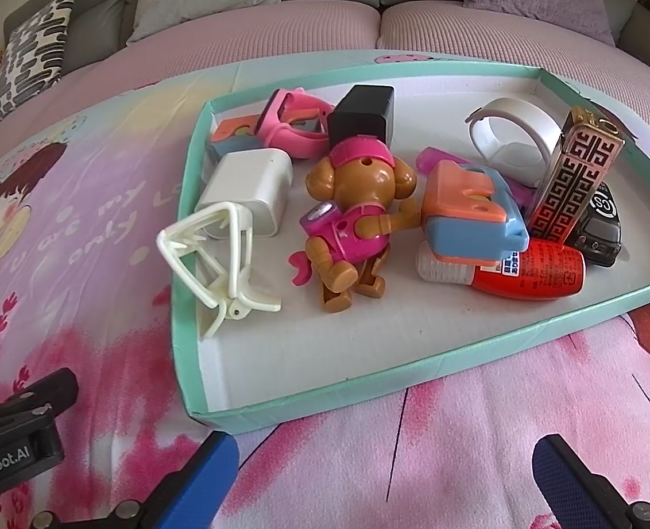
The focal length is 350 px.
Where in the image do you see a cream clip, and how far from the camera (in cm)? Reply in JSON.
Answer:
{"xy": [216, 265], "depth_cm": 16.1}

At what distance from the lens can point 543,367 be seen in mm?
120

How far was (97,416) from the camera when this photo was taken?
131 millimetres

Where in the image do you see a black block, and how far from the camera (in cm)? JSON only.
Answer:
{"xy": [360, 112], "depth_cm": 17.0}

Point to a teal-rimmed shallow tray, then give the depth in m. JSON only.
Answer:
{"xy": [377, 386], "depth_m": 0.112}

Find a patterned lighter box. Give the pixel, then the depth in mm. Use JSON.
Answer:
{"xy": [577, 178], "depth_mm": 110}

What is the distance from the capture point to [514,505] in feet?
0.296

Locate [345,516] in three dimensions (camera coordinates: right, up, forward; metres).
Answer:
(0.004, -0.085, 0.099)

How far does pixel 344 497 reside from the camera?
103mm

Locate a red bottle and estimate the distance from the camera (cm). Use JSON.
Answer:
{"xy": [530, 271], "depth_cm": 12.9}

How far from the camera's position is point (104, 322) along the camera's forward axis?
0.166m

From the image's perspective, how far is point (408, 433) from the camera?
115 millimetres

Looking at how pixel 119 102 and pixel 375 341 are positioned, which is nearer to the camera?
pixel 375 341

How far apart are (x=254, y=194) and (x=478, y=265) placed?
0.104 metres

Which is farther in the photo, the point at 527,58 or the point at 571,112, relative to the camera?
the point at 527,58

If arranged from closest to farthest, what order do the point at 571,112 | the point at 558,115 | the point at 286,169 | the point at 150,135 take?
the point at 571,112
the point at 286,169
the point at 558,115
the point at 150,135

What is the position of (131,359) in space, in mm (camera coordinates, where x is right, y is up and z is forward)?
(-95, -40, 148)

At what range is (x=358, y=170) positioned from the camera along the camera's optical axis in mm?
149

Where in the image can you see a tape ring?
(514, 126)

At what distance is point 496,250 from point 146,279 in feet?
0.564

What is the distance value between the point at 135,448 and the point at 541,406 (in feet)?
0.560

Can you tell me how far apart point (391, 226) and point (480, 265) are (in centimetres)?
3.7

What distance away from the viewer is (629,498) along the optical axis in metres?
0.078
